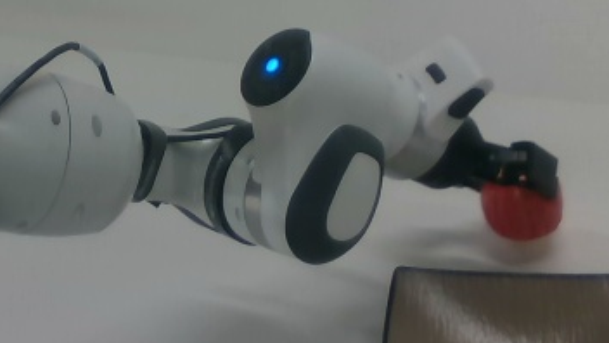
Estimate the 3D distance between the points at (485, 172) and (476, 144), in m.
0.047
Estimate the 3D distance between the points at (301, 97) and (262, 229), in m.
0.112
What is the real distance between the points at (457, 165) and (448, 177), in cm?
1.4
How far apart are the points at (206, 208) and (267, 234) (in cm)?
7.2
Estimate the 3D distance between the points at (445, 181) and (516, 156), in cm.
6.4
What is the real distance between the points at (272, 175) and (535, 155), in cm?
26.6
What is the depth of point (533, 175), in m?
0.917
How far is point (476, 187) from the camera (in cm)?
103.0
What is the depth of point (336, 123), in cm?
80.1
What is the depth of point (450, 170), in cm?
90.3
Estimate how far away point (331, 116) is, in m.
0.798
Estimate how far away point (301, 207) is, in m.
0.792
